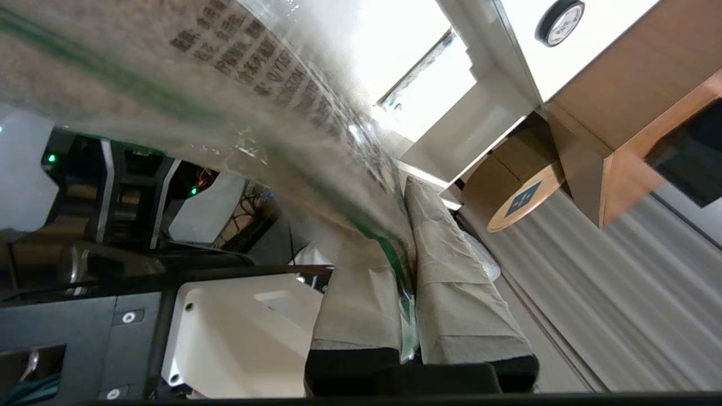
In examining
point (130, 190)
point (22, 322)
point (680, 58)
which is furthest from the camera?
point (130, 190)

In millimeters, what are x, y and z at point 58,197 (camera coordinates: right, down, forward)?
(-611, -23, 736)

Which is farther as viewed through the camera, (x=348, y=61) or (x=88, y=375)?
(x=348, y=61)

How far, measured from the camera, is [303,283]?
1.840 ft

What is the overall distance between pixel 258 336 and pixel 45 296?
0.20 meters

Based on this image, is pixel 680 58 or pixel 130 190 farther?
pixel 130 190

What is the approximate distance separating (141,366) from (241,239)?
1184 mm

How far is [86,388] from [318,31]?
0.56 m

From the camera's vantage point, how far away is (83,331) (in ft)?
1.18

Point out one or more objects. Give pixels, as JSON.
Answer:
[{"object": "packet", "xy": [225, 74]}]

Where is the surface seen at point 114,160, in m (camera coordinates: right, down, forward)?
(-0.522, -0.101, 0.770)

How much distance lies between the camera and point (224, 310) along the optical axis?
1.412 ft

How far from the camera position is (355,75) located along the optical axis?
70.6cm

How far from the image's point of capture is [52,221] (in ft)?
2.44

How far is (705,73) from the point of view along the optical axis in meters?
0.55

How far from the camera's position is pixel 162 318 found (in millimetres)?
419

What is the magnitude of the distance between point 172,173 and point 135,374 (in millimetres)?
562

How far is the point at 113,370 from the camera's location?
392 mm
